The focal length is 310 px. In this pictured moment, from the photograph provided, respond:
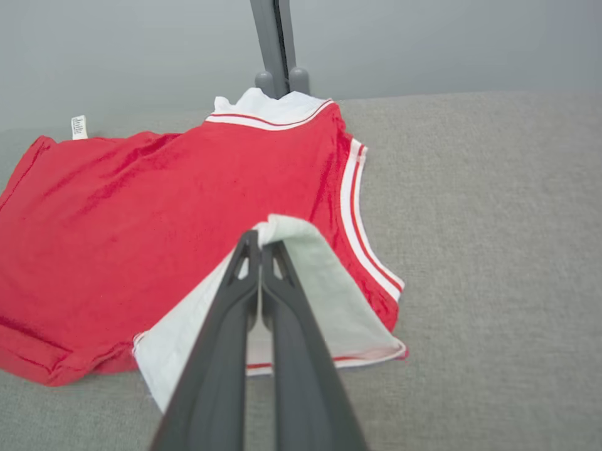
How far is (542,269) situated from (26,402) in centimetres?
40.6

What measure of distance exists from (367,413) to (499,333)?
102mm

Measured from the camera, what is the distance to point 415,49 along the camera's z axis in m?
0.55

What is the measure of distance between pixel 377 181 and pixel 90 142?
0.35 m

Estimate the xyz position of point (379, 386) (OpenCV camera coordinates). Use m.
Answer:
(0.050, 0.104, 0.204)

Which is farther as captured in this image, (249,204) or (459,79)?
(459,79)

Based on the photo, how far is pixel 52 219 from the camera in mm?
295

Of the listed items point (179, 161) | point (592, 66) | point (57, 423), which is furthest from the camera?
point (592, 66)

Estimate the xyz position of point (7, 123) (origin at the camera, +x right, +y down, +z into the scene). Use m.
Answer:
(-0.853, -0.299, 0.771)

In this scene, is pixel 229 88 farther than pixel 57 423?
Yes

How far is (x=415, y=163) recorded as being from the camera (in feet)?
0.97

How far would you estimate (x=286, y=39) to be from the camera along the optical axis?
0.55 m

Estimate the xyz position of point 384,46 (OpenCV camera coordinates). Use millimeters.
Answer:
(147, -318, 552)

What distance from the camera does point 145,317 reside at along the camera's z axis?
0.23 meters

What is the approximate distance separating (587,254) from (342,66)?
493 mm

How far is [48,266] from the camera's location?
267 mm

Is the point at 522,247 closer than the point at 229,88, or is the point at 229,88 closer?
the point at 522,247

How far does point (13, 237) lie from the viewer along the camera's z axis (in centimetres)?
28.7

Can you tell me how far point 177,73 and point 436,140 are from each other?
55.3cm

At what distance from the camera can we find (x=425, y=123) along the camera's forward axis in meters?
0.33

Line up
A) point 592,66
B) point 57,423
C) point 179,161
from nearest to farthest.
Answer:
point 57,423
point 179,161
point 592,66

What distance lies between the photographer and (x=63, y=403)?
21.0 centimetres

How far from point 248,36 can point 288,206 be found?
43.7cm
